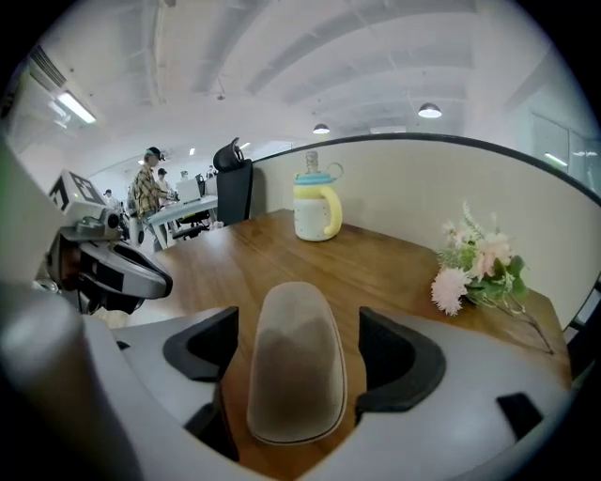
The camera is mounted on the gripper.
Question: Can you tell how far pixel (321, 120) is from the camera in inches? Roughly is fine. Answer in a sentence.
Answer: Relative to the camera, pixel (321, 120) sits at a depth of 171 inches.

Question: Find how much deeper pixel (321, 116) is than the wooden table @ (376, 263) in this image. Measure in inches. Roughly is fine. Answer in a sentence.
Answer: Depth-wise, pixel (321, 116) exceeds the wooden table @ (376, 263) by 156 inches.

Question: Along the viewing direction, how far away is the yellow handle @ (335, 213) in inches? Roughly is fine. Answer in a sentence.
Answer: The distance from the camera to the yellow handle @ (335, 213) is 11 inches.

